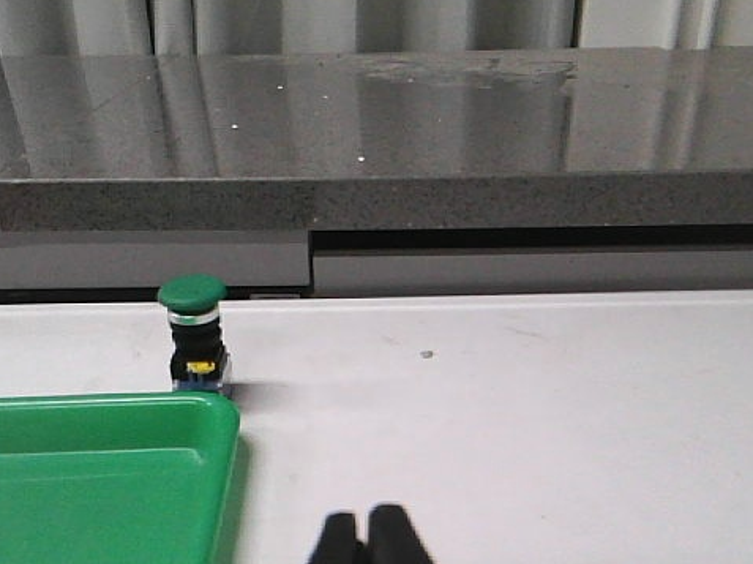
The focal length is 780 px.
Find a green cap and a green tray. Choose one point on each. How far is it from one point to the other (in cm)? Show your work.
Green cap: at (194, 294), depth ≈ 43.1 cm
Green tray: at (40, 531), depth ≈ 37.2 cm
Difference across the image ≈ 13.2 cm
Depth difference = 43.1 - 37.2 = 5.9 cm
Total distance = √(difference across the image² + depth difference²) = √(13.2² + 5.9²) = 14.5 cm
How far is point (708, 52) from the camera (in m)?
1.019
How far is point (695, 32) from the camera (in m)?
1.073
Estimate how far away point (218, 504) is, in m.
0.353
